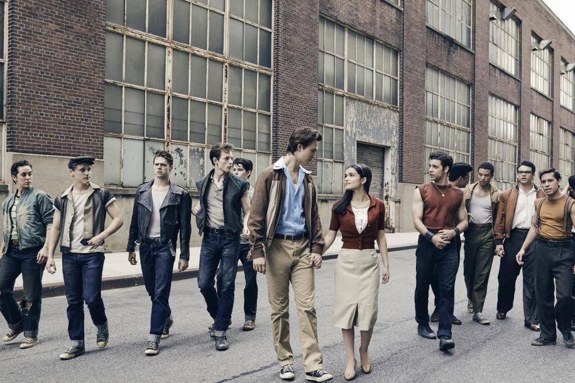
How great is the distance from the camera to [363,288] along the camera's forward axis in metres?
4.37

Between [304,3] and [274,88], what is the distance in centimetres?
299

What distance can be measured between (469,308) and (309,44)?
1260 cm

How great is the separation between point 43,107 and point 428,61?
54.2 ft

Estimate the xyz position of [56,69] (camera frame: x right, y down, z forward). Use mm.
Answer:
(-4693, -2485, 12048)

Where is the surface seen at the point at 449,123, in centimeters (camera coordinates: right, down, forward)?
(711, -300, 2539)

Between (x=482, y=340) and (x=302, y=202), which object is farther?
(x=482, y=340)

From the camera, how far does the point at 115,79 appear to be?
1331 cm

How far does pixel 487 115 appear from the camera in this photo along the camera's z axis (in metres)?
28.5

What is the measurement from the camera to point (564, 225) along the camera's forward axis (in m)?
5.46

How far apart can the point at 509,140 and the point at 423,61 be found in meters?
10.6

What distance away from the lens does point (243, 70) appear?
16.2m

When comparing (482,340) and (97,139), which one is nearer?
(482,340)

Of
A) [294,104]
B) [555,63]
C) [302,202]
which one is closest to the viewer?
[302,202]

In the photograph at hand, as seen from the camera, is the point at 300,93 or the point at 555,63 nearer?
the point at 300,93

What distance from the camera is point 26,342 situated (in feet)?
17.6

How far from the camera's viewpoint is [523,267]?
21.3 feet

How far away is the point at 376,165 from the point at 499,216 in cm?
1515

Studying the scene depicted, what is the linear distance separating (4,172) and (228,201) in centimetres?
781

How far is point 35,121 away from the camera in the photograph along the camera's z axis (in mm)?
11715

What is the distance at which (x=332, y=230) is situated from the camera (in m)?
4.63

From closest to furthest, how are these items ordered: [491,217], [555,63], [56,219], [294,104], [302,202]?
1. [302,202]
2. [56,219]
3. [491,217]
4. [294,104]
5. [555,63]

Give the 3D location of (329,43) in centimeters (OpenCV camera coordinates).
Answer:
(139, -485, 1916)
